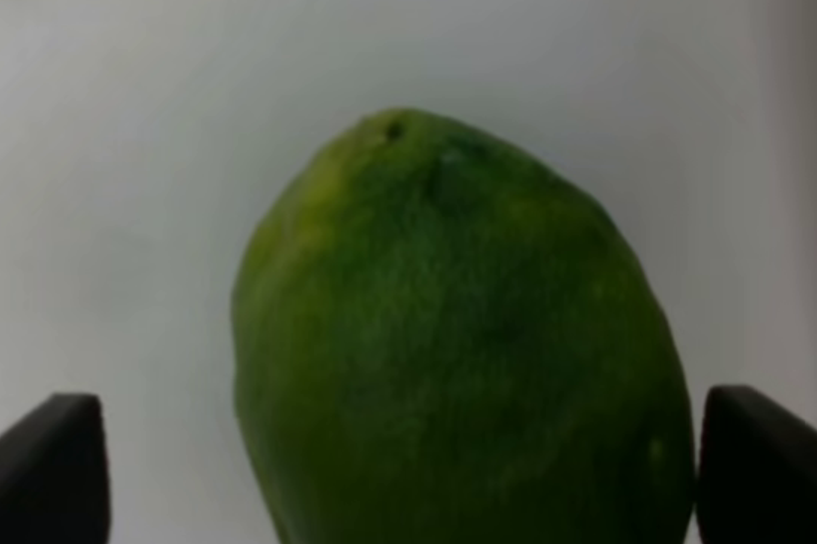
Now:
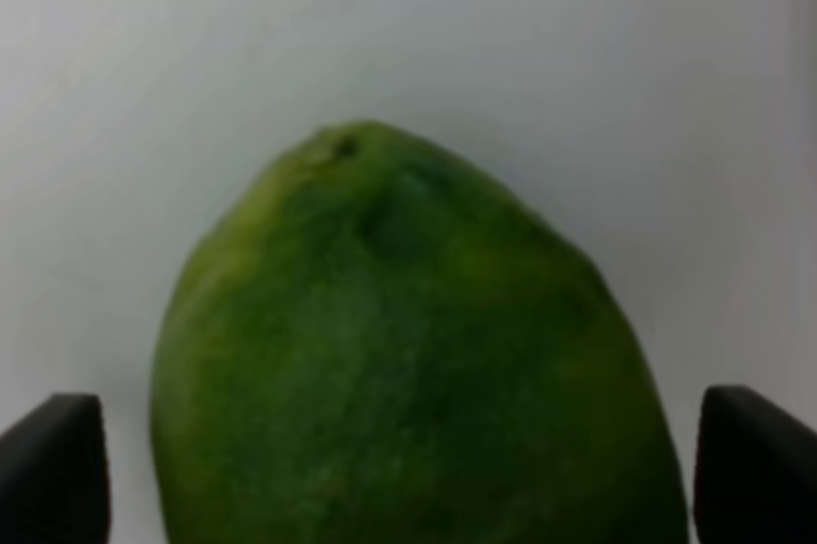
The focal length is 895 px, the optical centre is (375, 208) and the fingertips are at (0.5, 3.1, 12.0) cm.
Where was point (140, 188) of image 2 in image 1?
[184, 160]
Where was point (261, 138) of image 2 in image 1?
[290, 118]
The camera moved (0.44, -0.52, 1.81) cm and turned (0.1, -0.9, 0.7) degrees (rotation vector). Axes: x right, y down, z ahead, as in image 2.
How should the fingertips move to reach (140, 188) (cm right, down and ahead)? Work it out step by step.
Same point in image 1: (184, 160)
Lens distortion: small
Corrected for the turn = (184, 160) rotated by (-0.1, 0.9, -0.7) degrees = (198, 164)
Shift in x = 198 - 140 = 58 px
Pixels from centre = 198 - 375 = -177 px
Depth = (focal length * move right - pixels from centre * move ahead) / shift = (895 * 0.44 - (-177) * 1.81) / 58 = (393.8 - (-320.37)) / 58 = 714.17 / 58 = 12.3 cm
Right of the camera = (x - centre x) * depth / focal length = (140 - 375) * 12.3 / 895 = -3.2 cm
Down from the camera = (y - centre y) * depth / focal length = (188 - 208) * 12.3 / 895 = -0.3 cm
From the fingertips = (right, down, depth) - fingertips = (-3.2, -0.3, 12.3) - (0.5, 3.1, 12.0) = (-3.7, -3.4, 0.3) cm
If I closed now, would that point be between the fingertips? no
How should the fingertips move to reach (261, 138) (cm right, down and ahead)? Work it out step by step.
Same point in image 1: (290, 118)
Lens distortion: small
Corrected for the turn = (290, 118) rotated by (-0.1, 0.9, -0.7) degrees = (303, 121)
Shift in x = 303 - 261 = 42 px
Pixels from centre = 303 - 375 = -72 px
Depth = (focal length * move right - pixels from centre * move ahead) / shift = (895 * 0.44 - (-72) * 1.81) / 42 = (393.8 - (-130.32)) / 42 = 524.12 / 42 = 12.5 cm
Right of the camera = (x - centre x) * depth / focal length = (261 - 375) * 12.5 / 895 = -1.6 cm
Down from the camera = (y - centre y) * depth / focal length = (138 - 208) * 12.5 / 895 = -1.0 cm
From the fingertips = (right, down, depth) - fingertips = (-1.6, -1.0, 12.5) - (0.5, 3.1, 12.0) = (-2.1, -4.1, 0.5) cm
If I closed now, would that point be between the fingertips? no
